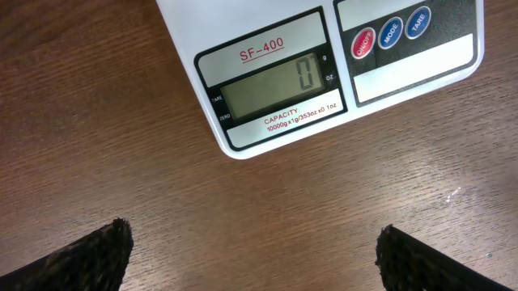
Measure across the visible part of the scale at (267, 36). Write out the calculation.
True size ≈ 14.8 cm
Edges: (189, 79), (461, 79)
Apparent size = 461 − 189 = 272 px
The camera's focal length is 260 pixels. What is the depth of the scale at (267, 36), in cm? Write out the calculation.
Depth = focal length × true size ÷ apparent size = 260 × 14.8 ÷ 272 = 14.1 cm
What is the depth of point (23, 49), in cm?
14.8
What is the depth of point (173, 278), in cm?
18.6
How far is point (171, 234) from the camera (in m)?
0.18
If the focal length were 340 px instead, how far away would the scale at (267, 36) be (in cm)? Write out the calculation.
Depth = focal length × true size ÷ apparent size = 340 × 14.8 ÷ 272 = 18.5 cm
